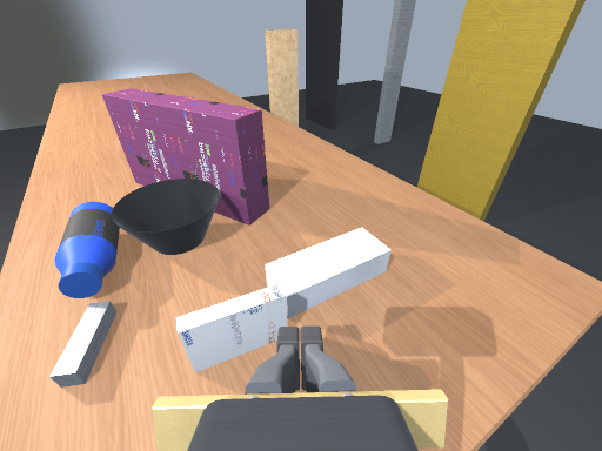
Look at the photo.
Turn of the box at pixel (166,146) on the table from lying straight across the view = 30 deg
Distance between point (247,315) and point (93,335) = 12 centimetres
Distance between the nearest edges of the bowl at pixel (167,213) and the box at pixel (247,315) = 10 centimetres
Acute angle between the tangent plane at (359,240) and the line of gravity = 90 deg
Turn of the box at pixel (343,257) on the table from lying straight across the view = 30 deg
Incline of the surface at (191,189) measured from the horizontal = 64 deg
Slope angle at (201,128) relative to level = 90 deg
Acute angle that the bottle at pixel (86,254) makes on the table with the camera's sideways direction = 66 deg
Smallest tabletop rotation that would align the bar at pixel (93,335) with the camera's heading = 8 deg
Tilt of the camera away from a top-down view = 54 deg
